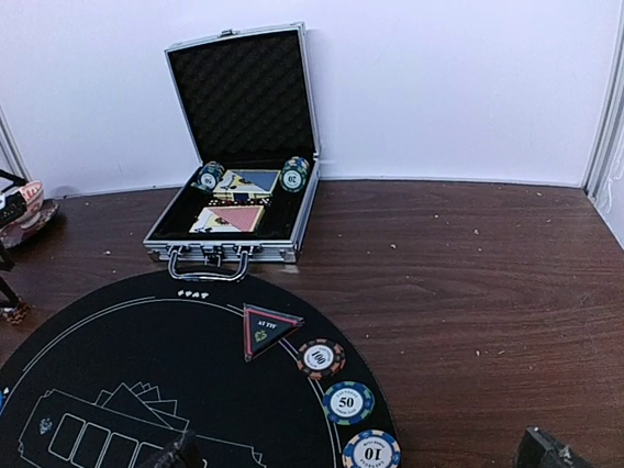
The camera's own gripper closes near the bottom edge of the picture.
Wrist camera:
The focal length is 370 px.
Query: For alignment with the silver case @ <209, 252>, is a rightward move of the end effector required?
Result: no
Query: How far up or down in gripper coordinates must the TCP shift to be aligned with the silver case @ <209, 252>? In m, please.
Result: Move the gripper 0.07 m down.
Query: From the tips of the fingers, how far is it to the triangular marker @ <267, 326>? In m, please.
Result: 0.28 m.
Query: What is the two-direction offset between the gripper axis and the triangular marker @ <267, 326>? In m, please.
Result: You'd move 0.09 m left and 0.11 m down.
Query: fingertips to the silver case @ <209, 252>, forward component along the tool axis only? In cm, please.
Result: I'd say 32 cm.
